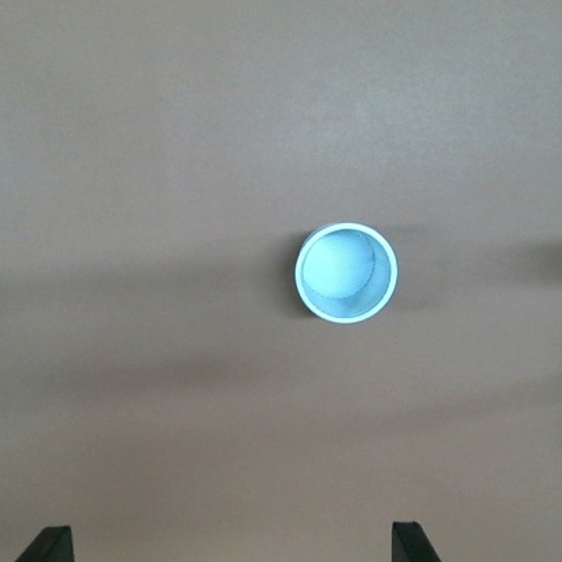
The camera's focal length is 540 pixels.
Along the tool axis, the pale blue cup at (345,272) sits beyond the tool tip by 422 mm.
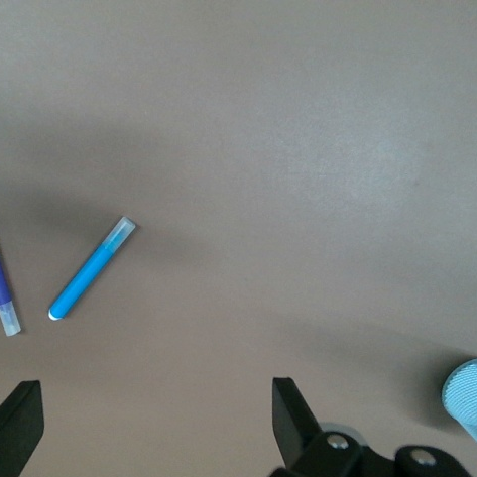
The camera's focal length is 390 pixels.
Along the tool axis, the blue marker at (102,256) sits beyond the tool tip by 226 mm.
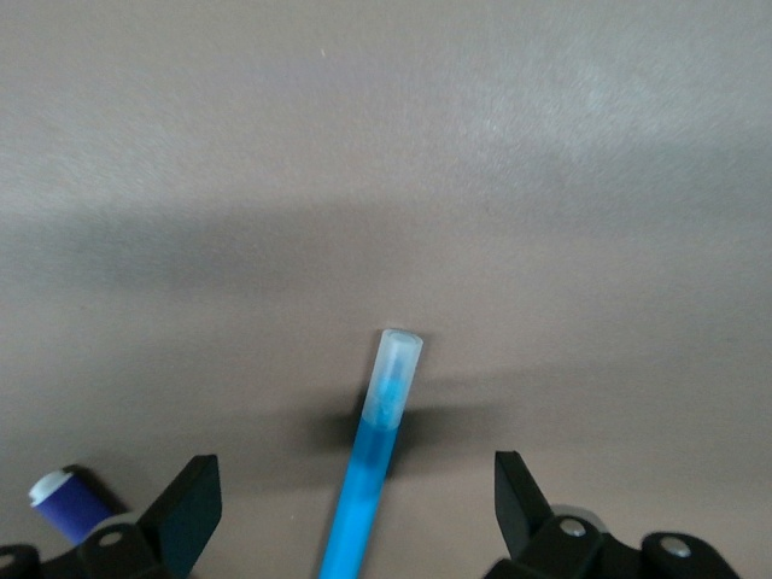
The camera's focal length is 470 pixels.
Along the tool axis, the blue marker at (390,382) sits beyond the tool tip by 16 mm.
